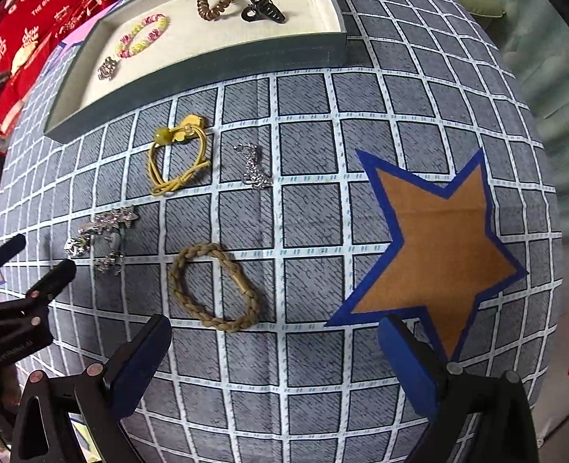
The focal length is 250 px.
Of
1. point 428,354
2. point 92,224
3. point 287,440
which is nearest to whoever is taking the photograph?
point 428,354

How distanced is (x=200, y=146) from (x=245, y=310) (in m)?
0.104

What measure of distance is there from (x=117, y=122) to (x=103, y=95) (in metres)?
0.036

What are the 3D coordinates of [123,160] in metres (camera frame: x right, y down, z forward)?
(-0.126, -0.059, 0.159)

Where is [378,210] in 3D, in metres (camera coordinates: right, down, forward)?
(0.054, -0.012, 0.135)

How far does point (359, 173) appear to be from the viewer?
13.8cm

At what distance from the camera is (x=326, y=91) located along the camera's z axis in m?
0.147

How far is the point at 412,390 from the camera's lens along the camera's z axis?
0.217 feet

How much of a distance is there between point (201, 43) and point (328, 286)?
8.69 inches

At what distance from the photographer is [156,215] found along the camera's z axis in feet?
0.489

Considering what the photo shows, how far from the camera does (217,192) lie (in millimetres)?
146

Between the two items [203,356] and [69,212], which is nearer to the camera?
[203,356]

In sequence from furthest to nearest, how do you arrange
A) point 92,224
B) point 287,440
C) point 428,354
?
point 92,224, point 287,440, point 428,354

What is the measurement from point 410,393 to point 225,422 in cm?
13.1

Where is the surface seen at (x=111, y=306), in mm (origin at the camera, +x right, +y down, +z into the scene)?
(-132, 56, 148)

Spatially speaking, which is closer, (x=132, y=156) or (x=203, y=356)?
(x=203, y=356)

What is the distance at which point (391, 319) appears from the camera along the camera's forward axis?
9.5 cm

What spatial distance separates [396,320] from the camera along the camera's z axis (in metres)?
0.094

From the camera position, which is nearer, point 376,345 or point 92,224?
point 376,345

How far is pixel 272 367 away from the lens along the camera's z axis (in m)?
0.132

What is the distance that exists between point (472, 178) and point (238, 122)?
164 millimetres

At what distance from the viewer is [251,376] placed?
0.432 feet

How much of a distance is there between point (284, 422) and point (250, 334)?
0.067 m
